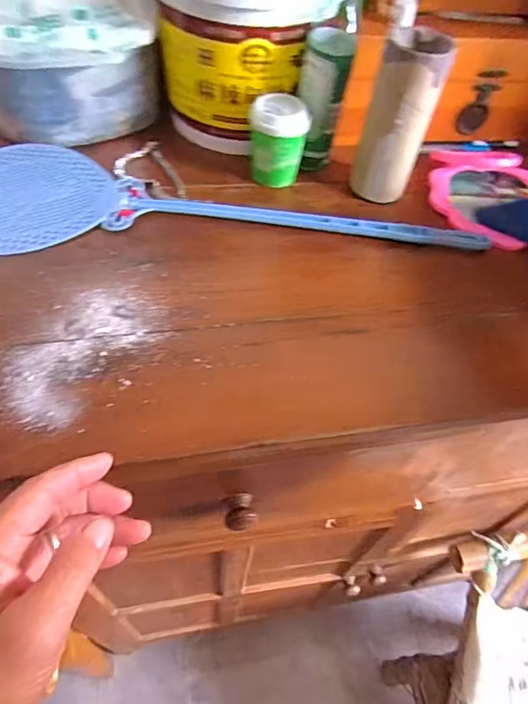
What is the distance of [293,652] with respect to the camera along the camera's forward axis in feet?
3.871

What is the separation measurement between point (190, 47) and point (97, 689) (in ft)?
4.256

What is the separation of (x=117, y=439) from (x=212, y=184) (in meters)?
0.309

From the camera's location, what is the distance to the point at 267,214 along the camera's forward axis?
47.1 cm

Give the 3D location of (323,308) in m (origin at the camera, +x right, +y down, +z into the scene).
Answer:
(0.052, -0.038, 0.414)

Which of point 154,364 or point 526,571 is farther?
point 526,571

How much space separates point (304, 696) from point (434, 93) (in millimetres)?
1275

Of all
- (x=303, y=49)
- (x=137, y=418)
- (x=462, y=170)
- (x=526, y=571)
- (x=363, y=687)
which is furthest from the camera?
(x=363, y=687)

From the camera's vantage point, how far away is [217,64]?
46.1 cm

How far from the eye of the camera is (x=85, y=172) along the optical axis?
48.7 centimetres

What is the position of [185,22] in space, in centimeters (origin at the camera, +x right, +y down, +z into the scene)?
(-7.3, -30.6, 44.5)

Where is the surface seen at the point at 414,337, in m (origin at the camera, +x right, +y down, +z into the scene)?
(0.129, -0.012, 0.410)

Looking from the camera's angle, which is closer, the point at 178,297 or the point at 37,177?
the point at 178,297

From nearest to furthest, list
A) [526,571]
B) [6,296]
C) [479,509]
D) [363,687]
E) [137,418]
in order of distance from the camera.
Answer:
1. [137,418]
2. [6,296]
3. [479,509]
4. [526,571]
5. [363,687]

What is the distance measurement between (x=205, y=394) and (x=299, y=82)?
0.330 meters

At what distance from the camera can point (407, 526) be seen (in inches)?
24.13

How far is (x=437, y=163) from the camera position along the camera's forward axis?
54.6 cm

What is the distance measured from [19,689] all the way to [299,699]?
117.2cm

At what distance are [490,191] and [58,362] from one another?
18.79 inches

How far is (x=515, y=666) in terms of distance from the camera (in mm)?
920

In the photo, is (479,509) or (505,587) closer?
(479,509)

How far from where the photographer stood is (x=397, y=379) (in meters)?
0.393

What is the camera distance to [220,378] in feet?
1.208
